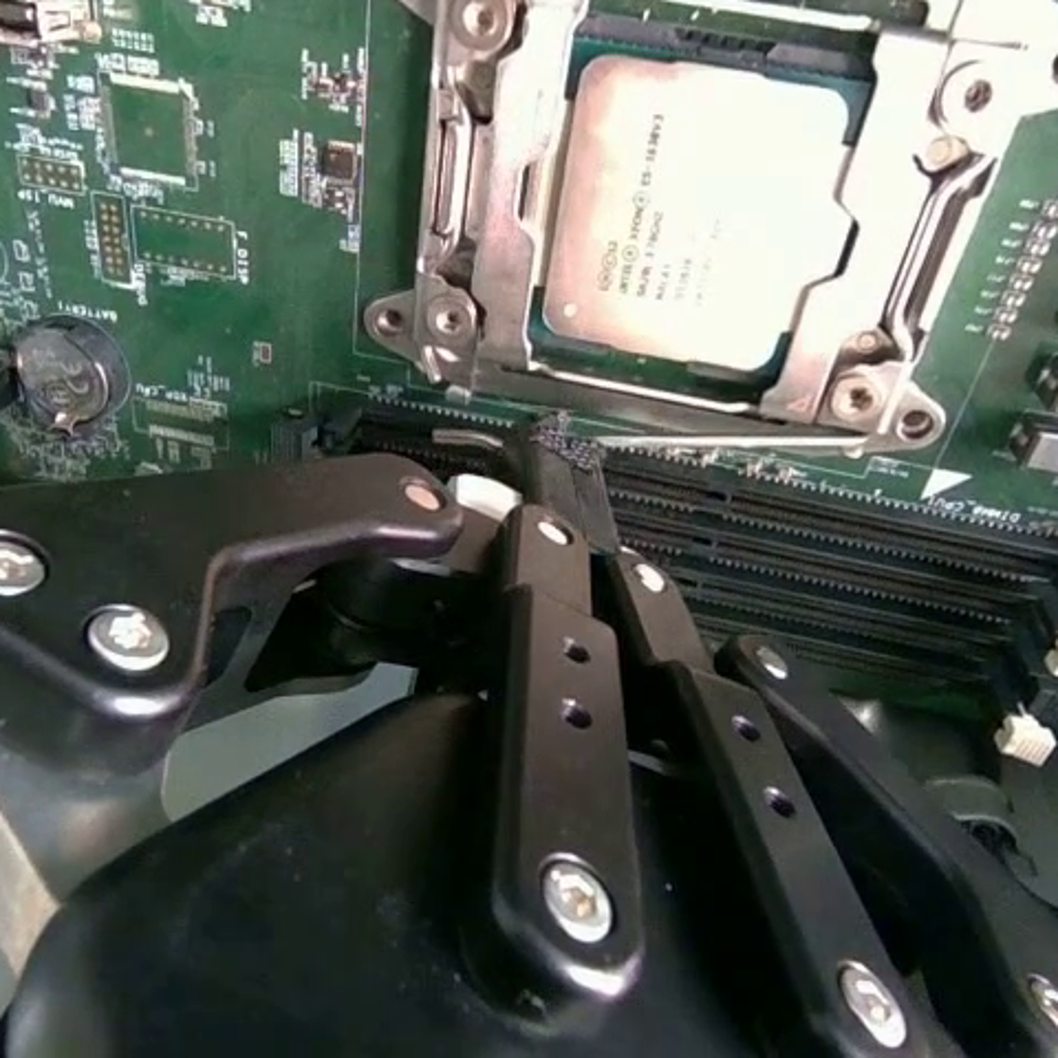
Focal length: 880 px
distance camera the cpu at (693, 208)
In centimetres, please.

13.1 cm, roughly.

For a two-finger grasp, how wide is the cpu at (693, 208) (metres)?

0.044 m or so.

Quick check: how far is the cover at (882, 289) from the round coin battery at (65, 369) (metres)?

approx 0.151 m

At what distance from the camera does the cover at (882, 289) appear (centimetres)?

Roughly 13.4 cm.

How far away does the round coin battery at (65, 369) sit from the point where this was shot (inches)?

I'd say 6.8 in.

